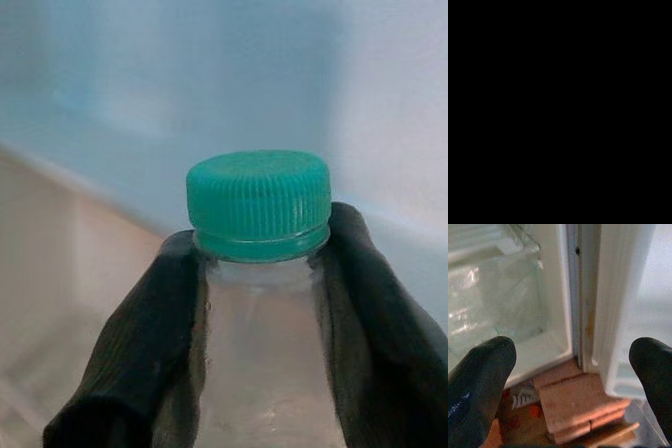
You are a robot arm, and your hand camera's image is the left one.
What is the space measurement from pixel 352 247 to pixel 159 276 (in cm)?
3.8

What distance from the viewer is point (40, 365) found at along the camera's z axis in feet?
0.971

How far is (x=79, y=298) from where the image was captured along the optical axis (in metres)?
0.295

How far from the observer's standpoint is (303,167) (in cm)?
7.4

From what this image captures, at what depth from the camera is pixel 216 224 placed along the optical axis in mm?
74

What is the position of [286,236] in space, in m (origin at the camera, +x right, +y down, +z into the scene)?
(0.012, 0.002, 0.072)

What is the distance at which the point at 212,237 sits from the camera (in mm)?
76

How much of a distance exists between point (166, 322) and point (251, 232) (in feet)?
0.073

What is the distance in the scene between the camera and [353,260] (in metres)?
0.072

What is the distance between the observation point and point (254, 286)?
0.256 ft

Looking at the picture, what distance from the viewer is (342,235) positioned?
7.9 centimetres

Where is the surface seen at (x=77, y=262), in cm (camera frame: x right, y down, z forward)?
(-10.4, 2.7, 27.5)

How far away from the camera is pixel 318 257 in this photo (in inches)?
3.12

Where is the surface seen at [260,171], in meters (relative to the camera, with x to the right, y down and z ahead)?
(0.007, -0.010, 0.072)
